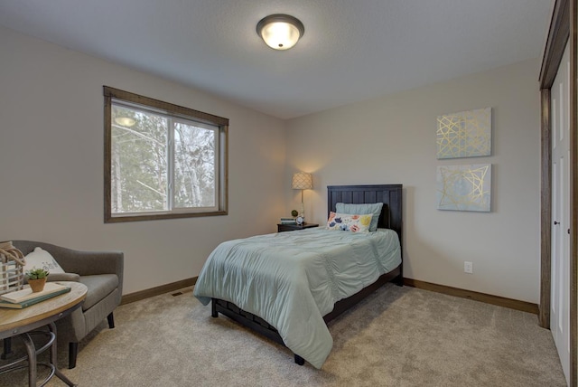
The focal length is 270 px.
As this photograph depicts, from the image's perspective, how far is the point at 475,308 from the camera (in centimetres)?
276

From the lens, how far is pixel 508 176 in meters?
2.81

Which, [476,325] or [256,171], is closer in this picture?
[476,325]

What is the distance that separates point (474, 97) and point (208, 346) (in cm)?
357

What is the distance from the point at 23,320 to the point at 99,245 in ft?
5.29

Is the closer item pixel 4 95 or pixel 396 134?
pixel 4 95

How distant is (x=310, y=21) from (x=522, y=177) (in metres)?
2.53

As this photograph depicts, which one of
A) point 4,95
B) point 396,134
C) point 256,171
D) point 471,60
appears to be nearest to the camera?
point 4,95

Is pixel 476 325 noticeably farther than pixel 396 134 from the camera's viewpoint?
No

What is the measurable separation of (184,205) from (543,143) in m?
3.77

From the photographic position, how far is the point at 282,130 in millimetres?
4824

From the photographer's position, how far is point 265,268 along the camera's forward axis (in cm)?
207

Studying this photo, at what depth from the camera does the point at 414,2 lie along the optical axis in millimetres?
1890

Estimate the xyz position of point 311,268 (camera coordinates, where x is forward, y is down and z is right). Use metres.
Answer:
(1.99, 0.54, 0.16)

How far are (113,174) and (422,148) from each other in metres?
3.52

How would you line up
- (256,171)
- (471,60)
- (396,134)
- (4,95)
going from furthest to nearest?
1. (256,171)
2. (396,134)
3. (471,60)
4. (4,95)

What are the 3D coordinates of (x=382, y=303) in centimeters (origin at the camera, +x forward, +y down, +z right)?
(290, 116, 99)

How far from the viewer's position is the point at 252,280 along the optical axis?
2.11m

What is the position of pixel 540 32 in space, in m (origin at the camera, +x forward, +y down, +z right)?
(2.23, -1.31, 2.04)

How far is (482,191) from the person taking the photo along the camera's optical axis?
293 centimetres

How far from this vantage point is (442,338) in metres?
2.18

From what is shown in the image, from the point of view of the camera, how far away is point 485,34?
2.27 meters

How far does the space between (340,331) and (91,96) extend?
317cm
